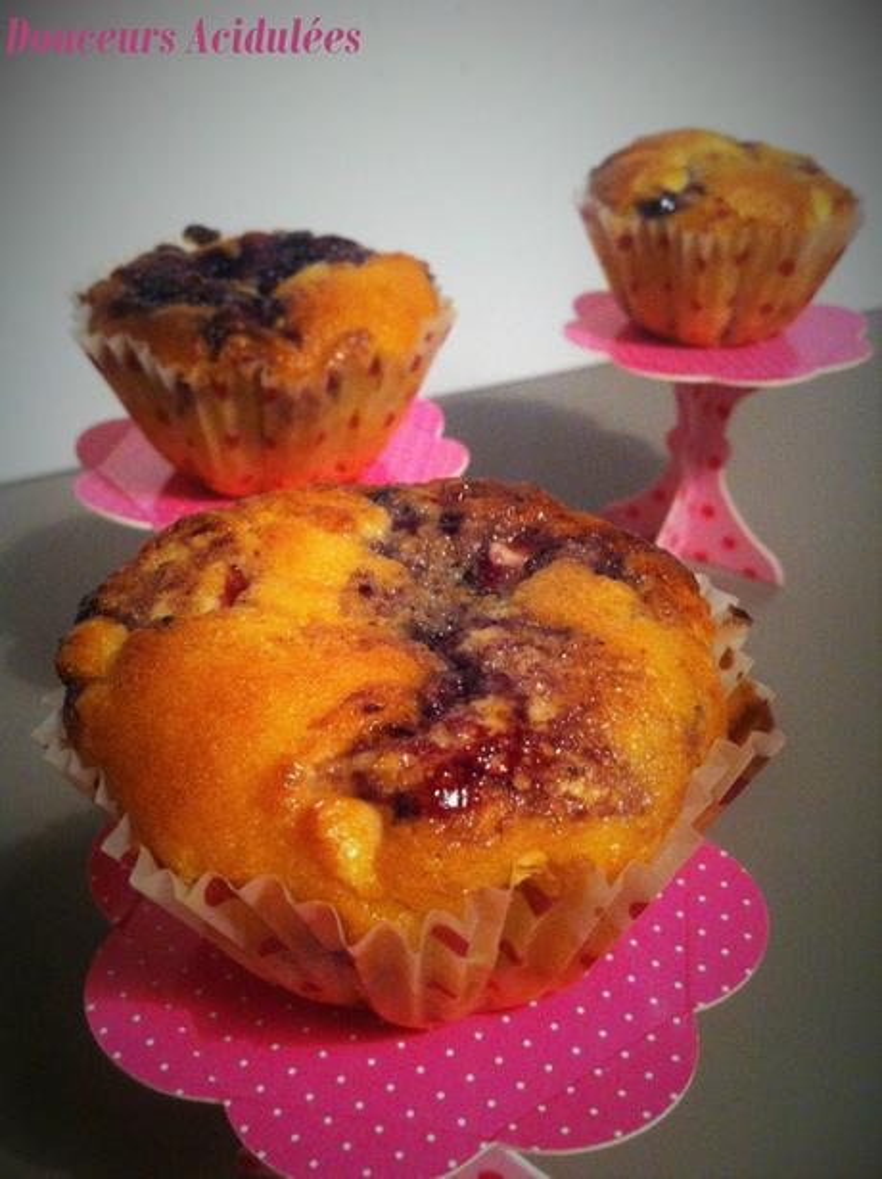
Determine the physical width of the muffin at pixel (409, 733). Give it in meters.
0.081 meters
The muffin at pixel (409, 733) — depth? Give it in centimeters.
20.1 centimeters
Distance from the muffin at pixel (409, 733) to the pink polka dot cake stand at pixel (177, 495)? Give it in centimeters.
12.3 centimeters
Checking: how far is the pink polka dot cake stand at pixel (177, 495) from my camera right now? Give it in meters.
0.313 meters
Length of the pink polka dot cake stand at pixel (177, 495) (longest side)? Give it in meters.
0.070 meters
